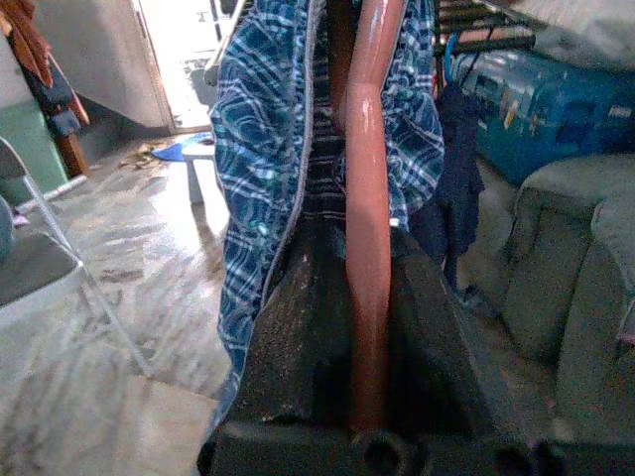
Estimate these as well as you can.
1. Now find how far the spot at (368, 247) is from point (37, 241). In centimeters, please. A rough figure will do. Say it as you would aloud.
one hundred twenty-one centimetres
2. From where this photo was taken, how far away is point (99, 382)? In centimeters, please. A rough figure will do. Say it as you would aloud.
one hundred ten centimetres
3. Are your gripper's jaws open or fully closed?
At least partly open
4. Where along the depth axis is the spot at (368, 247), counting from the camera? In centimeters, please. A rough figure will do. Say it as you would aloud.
seven centimetres
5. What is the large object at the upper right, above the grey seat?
A blue case or trunk
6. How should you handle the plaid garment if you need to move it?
Grip the fabric gently and lift it slowly so it doesn't snag or tear.
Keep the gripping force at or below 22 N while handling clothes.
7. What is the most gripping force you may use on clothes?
22 N
